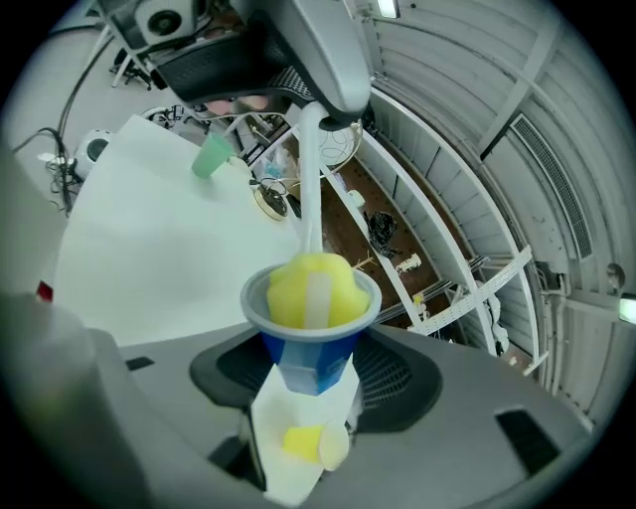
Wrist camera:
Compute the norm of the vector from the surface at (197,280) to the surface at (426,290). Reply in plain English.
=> Estimated: 1.73 meters.
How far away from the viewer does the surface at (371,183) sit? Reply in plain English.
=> It's roughly 1.63 meters from the lens.
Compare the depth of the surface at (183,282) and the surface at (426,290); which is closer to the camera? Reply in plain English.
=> The surface at (183,282) is the nearer one.
